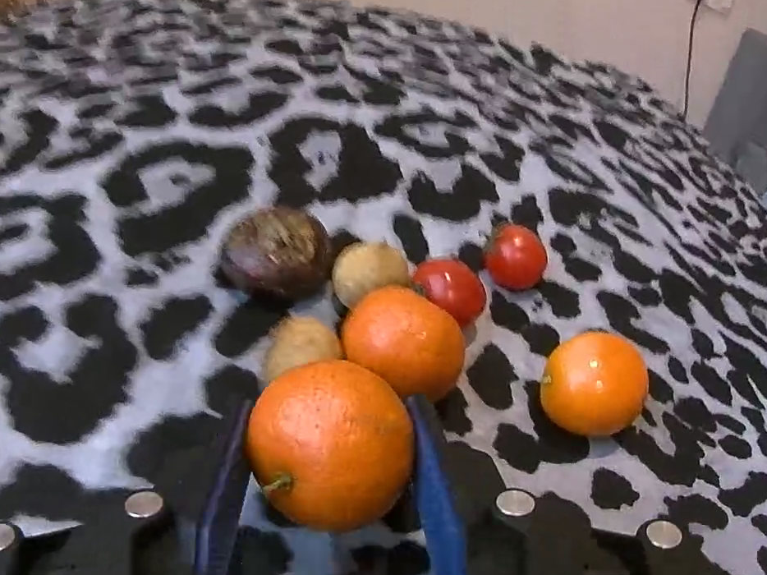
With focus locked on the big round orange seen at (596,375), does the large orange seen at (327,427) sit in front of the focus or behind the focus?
in front of the focus
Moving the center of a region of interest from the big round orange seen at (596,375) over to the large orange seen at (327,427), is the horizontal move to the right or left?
left
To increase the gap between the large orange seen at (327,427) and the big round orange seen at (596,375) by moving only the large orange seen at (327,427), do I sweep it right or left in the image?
left
